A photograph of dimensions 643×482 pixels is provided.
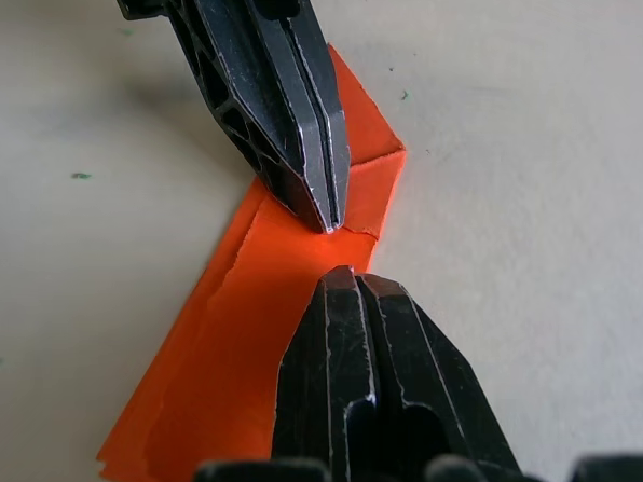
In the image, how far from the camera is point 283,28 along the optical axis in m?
0.10

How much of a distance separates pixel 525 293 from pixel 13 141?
163mm

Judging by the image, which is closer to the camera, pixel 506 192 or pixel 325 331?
pixel 325 331

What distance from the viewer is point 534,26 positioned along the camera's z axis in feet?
0.69

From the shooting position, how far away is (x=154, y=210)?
0.12 m

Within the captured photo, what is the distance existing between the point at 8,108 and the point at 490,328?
16.0cm

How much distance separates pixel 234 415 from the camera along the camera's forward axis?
3.59 inches

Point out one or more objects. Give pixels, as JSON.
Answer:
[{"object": "paper", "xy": [252, 333]}]

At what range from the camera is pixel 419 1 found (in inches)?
7.76

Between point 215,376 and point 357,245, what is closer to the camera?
point 215,376

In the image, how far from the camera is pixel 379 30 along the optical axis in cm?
18.0

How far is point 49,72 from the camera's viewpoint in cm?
13.4

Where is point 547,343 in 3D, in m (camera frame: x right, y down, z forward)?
(0.069, 0.031, 0.127)

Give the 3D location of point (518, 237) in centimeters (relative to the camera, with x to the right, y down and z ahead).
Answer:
(6.8, -0.1, 14.4)

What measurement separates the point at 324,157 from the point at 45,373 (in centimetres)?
8.5

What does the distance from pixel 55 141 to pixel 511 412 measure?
0.502ft

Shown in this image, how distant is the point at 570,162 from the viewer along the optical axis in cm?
16.8

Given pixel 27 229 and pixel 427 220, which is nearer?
pixel 27 229
